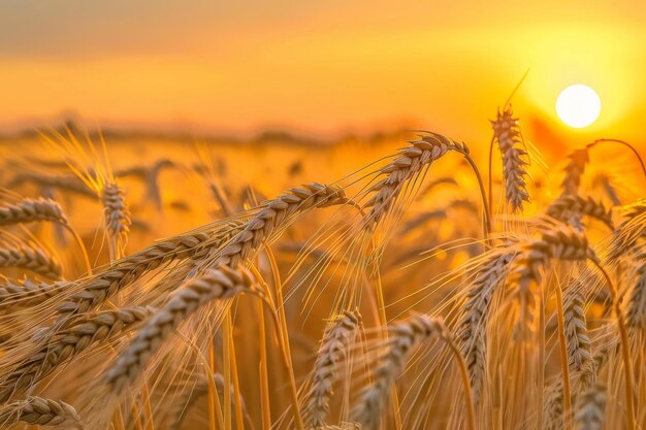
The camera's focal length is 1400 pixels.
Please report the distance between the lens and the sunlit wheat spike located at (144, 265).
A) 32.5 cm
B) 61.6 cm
B)
